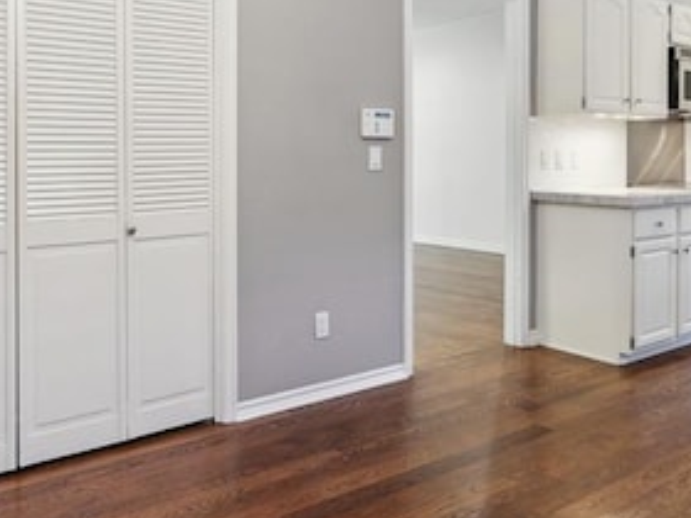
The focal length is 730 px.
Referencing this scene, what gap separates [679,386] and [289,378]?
194cm

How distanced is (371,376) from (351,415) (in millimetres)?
386

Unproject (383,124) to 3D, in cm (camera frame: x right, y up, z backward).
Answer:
(19, 67, -353)

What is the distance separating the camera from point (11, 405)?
2.81 meters

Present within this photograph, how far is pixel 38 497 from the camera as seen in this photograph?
2.69 m

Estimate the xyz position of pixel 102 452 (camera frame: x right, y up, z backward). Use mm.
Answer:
(-942, -737, -3036)

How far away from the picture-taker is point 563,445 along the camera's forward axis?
301cm

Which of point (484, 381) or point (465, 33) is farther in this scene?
point (465, 33)

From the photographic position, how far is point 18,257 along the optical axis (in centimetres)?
275

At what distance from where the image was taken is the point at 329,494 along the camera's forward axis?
2.64m

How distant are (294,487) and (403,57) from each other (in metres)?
2.07

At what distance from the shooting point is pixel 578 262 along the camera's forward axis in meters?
4.21

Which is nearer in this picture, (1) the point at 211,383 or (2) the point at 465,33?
(1) the point at 211,383

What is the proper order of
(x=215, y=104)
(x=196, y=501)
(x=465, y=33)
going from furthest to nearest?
(x=465, y=33)
(x=215, y=104)
(x=196, y=501)

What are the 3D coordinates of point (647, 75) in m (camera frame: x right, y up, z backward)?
(1.92, 1.17, -4.43)

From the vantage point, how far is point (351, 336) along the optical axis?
362 centimetres

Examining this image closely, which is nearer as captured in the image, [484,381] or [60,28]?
[60,28]

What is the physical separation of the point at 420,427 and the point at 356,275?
0.79 m

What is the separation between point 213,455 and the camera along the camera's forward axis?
2985 millimetres

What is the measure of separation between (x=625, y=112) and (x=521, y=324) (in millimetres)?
1444

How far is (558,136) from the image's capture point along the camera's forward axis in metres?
4.68

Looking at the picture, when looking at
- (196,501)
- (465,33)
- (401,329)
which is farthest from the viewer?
(465,33)

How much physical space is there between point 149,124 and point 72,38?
43 cm
